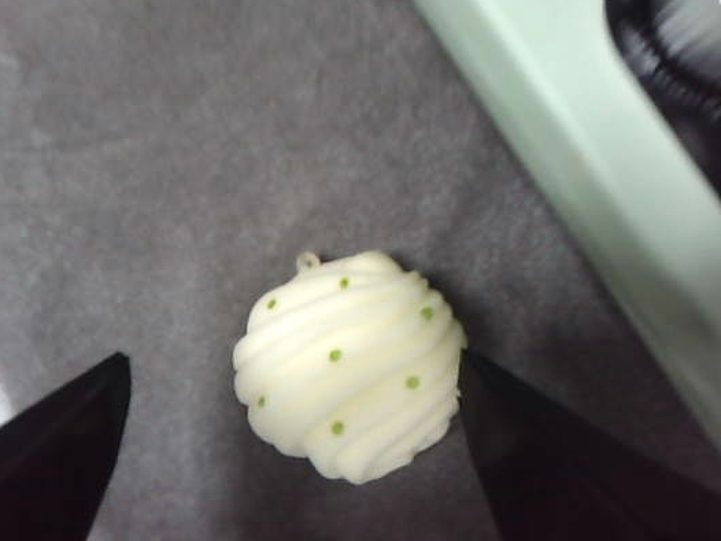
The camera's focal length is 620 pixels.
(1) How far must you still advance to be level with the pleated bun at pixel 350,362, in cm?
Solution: About 1.4 cm, forward only.
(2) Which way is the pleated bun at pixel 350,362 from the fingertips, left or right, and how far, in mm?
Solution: From here, 12 mm right.
